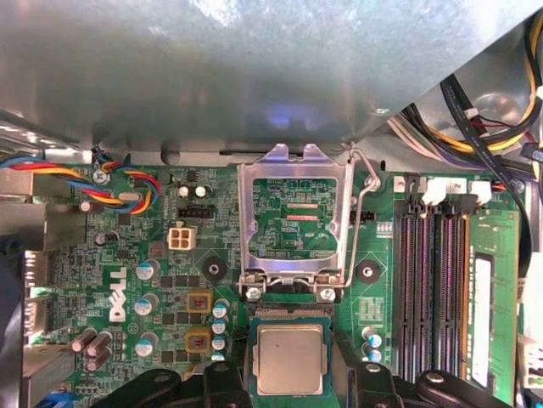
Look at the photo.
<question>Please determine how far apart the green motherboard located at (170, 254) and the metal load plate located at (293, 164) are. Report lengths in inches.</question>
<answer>About 3.0 inches.</answer>
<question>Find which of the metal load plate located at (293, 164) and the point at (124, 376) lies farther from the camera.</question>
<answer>The point at (124, 376) sits farther back.</answer>
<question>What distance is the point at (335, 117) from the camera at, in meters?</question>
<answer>Estimated at 0.105 meters.</answer>
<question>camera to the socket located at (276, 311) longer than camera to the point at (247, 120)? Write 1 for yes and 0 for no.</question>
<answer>1</answer>
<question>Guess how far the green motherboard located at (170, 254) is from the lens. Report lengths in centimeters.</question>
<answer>About 16.3 centimeters from the camera.</answer>
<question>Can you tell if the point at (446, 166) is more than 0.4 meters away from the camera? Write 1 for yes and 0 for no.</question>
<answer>0</answer>
